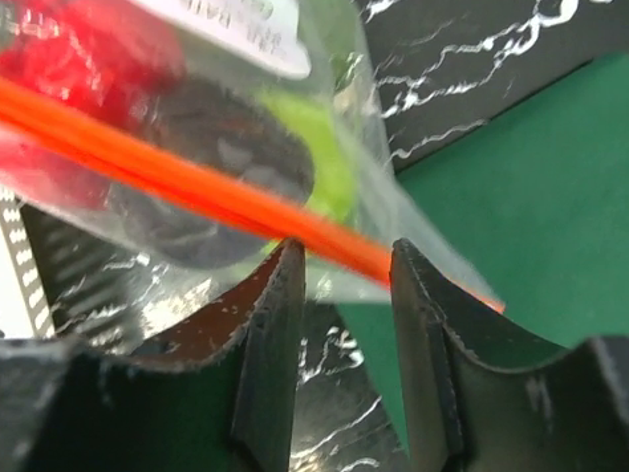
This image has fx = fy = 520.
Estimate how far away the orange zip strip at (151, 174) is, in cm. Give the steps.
Actual size ≈ 1.1 cm
Edges: (145, 190), (162, 150)
Size in the image = √((162 - 145)² + (190 - 150)²) = 43 px
Distance from the camera = focal length × actual size / size in the image = 520 × 1.1 / 43 = 13.3 cm
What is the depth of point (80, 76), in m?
0.14
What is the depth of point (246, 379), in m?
0.07
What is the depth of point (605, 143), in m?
0.34
